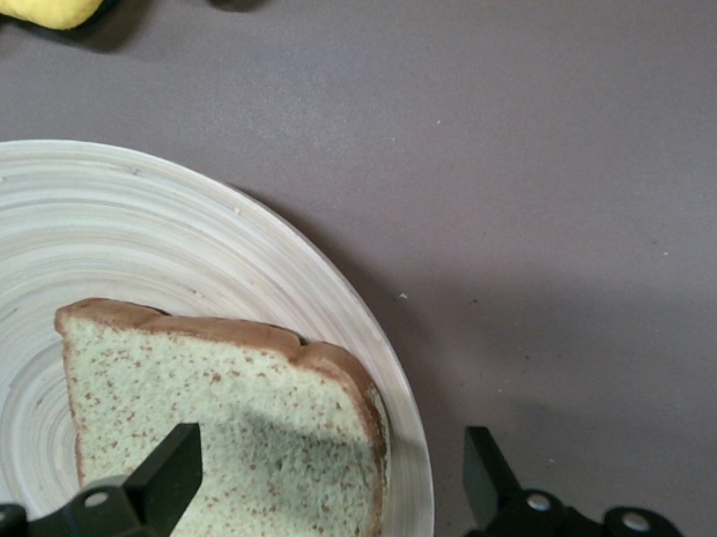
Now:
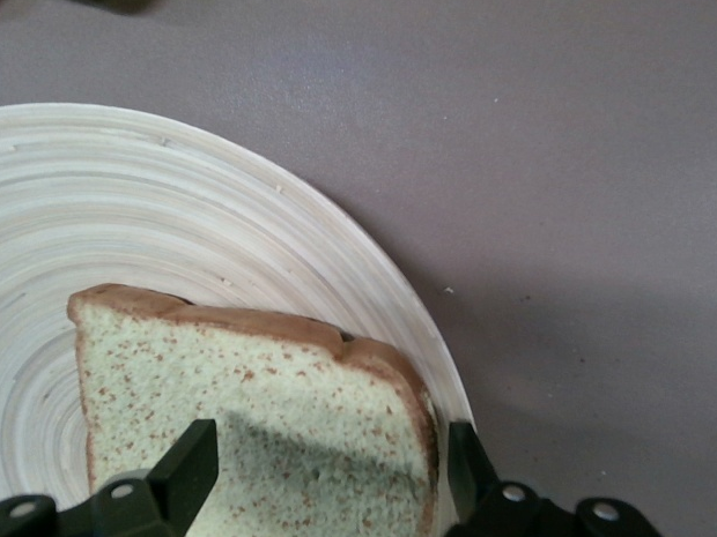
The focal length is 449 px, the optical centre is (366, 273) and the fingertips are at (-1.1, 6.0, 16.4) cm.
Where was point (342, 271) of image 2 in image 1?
[298, 283]
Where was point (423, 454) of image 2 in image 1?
[370, 444]
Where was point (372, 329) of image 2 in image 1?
[327, 333]
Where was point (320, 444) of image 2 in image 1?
[281, 438]
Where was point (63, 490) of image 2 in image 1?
[56, 488]
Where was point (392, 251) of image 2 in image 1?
[348, 262]
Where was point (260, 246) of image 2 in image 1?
[225, 261]
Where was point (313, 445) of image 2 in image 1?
[275, 439]
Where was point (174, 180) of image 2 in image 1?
[146, 205]
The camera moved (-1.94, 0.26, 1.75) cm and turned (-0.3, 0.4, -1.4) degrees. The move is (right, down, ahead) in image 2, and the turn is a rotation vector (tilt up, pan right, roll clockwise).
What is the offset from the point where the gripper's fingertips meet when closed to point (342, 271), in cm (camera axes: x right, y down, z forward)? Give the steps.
Match in image 1: (298, 283)
Lens distortion: small
With the camera's turn undone = (298, 283) rotated by (0.3, -0.4, 1.4) degrees = (295, 279)
Parallax in x = 295 − 342 = -47 px
Pixels from centre = 295 − 366 = -71 px
Depth = (focal length × move right − pixels from centre × move ahead) / parallax = (449 × (-1.94) − (-71) × 1.75) / (-47) = (-871.06 − (-124.25)) / (-47) = -746.81 / (-47) = 15.9 cm
Right of the camera = (x − centre x) × depth / focal length = (342 − 366) × 15.9 / 449 = -0.8 cm
Down from the camera = (y − centre y) × depth / focal length = (271 − 273) × 15.9 / 449 = -0.1 cm
From the fingertips = (right, down, depth) − fingertips = (-0.8, -0.1, 15.9) − (-1.1, 6.0, 16.4) = (0.3, -6.1, -0.5) cm
Between the fingers? no
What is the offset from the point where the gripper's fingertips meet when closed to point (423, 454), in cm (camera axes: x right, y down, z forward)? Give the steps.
Match in image 1: (370, 444)
Lens distortion: small
With the camera's turn undone = (370, 444) rotated by (0.3, -0.4, 1.4) degrees = (363, 441)
Parallax in x = 363 − 423 = -60 px
Pixels from centre = 363 − 366 = -3 px
Depth = (focal length × move right − pixels from centre × move ahead) / parallax = (449 × (-1.94) − (-3) × 1.75) / (-60) = (-871.06 − (-5.25)) / (-60) = -865.81 / (-60) = 14.4 cm
Right of the camera = (x − centre x) × depth / focal length = (423 − 366) × 14.4 / 449 = 1.8 cm
Down from the camera = (y − centre y) × depth / focal length = (454 − 273) × 14.4 / 449 = 5.8 cm
From the fingertips = (right, down, depth) − fingertips = (1.8, 5.8, 14.4) − (-1.1, 6.0, 16.4) = (2.9, -0.2, -2.0) cm
Between the fingers? maybe
